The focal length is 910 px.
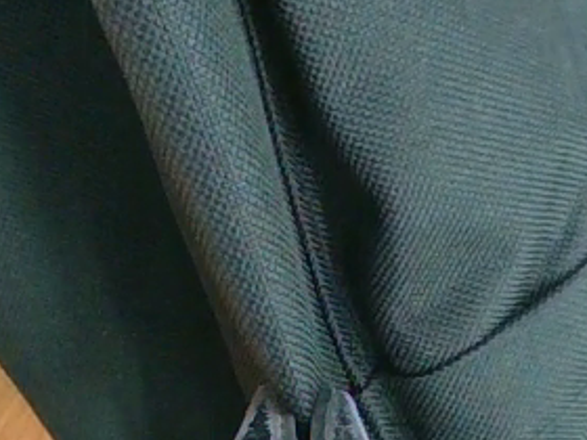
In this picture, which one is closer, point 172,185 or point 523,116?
point 172,185

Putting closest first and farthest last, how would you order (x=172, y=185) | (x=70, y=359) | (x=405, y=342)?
1. (x=172, y=185)
2. (x=405, y=342)
3. (x=70, y=359)

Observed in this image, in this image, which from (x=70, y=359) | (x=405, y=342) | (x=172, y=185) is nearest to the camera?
(x=172, y=185)

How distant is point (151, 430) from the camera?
0.567 ft

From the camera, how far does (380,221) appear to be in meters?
0.133

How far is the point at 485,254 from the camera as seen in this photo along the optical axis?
0.489ft

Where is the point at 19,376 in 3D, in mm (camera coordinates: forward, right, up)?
(165, -50, -29)

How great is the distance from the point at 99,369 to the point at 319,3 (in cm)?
8.1

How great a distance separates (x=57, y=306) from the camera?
0.161 metres

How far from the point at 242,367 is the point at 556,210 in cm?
6.8

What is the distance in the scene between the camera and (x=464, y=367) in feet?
0.484

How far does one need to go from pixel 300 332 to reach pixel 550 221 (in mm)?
61

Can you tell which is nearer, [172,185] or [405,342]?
[172,185]

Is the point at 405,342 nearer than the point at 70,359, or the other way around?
the point at 405,342

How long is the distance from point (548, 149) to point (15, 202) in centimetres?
9.4

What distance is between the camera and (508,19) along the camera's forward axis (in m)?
0.161

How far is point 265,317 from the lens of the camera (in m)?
0.123

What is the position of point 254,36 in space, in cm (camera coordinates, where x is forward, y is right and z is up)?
(12.2, -0.5, 2.4)

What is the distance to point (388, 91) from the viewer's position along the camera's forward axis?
0.133 m

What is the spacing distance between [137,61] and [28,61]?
42 millimetres

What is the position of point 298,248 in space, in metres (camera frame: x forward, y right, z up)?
(0.128, 0.001, -0.004)

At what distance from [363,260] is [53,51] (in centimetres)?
5.9

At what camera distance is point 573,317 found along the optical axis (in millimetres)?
166
